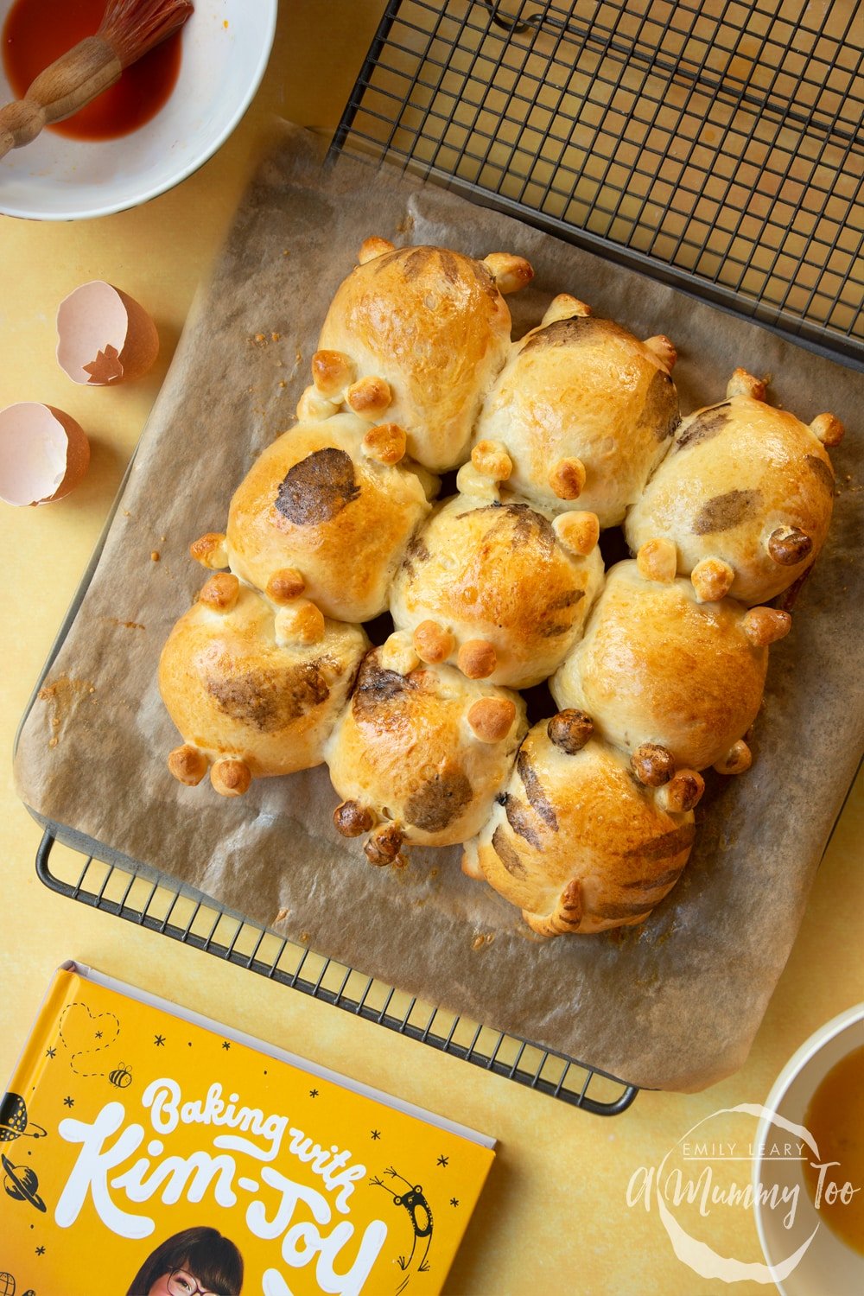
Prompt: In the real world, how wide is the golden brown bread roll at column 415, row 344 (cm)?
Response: My estimate is 7.4 cm.

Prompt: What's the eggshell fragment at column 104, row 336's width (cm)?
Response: About 4.2 cm across.

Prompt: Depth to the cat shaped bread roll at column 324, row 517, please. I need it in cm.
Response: Roughly 51.1 cm from the viewpoint.

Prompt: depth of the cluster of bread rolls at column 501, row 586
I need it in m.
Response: It's roughly 0.504 m from the lens.

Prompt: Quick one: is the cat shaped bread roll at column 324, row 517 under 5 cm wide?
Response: Nope

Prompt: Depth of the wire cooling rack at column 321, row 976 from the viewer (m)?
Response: 0.565 m.

